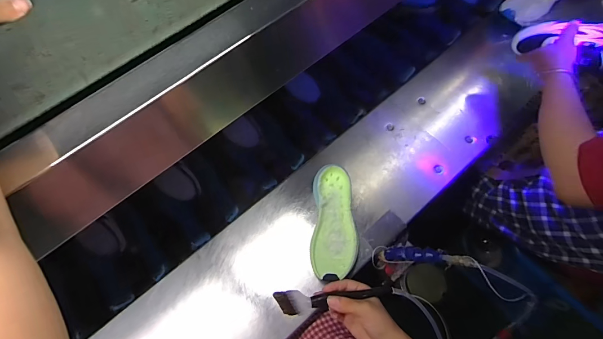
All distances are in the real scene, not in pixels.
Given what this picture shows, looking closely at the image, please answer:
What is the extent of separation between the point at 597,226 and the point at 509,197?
185mm

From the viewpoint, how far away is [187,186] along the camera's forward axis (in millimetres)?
708

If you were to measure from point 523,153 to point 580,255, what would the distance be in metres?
0.30

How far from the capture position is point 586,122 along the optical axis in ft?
1.62

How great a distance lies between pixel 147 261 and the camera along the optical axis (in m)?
0.69

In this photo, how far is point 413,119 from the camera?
74.3cm

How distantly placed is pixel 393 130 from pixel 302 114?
229mm

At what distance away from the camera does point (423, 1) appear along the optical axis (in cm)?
81.2

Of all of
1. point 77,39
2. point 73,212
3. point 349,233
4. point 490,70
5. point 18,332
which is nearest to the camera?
point 18,332

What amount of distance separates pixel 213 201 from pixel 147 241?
165mm

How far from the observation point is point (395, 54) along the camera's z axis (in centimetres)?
86.0

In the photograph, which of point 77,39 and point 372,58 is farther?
point 372,58

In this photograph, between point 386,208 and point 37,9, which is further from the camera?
point 386,208

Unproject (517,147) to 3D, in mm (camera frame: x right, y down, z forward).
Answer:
(591, -61, 858)

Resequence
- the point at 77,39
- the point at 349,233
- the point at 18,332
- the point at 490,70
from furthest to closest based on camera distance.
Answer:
the point at 490,70
the point at 349,233
the point at 77,39
the point at 18,332

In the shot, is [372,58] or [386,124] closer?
[386,124]

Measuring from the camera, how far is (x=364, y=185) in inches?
26.72

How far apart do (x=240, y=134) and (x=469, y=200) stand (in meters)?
0.69

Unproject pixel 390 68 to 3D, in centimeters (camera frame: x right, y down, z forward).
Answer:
(24.4, -27.6, 85.9)

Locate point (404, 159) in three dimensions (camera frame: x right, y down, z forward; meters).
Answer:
(0.230, -0.022, 0.699)

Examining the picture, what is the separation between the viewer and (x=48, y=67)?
28.4 centimetres

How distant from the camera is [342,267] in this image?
57.6cm

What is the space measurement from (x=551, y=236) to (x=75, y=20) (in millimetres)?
880
